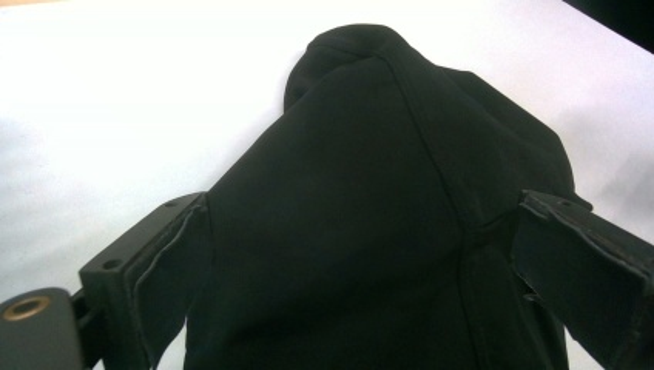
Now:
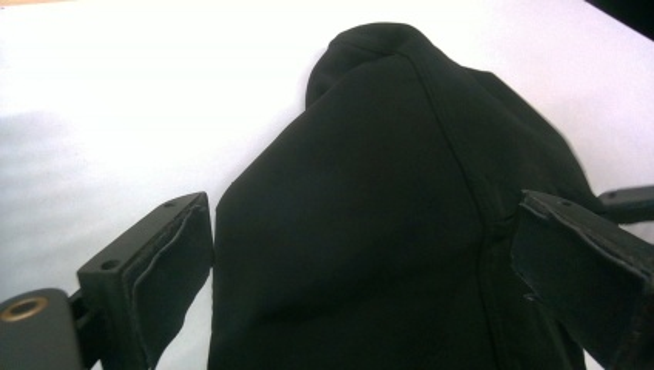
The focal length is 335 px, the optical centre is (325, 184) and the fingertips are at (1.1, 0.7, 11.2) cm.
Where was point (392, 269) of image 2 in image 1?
[374, 277]
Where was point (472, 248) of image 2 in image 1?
[452, 256]
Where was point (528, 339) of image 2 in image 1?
[512, 346]
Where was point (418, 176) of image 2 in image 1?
[401, 181]
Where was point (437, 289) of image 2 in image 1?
[420, 297]
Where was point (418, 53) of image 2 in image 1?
[395, 55]
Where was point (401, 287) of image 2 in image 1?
[383, 296]
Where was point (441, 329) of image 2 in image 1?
[425, 338]
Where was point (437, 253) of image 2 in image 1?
[420, 260]
